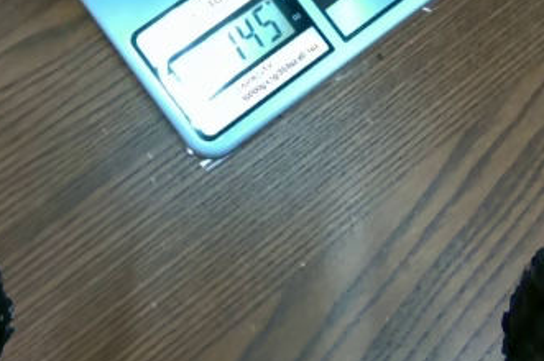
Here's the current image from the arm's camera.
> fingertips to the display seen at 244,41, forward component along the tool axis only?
143 mm
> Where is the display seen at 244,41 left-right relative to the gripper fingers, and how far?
10 mm to the left
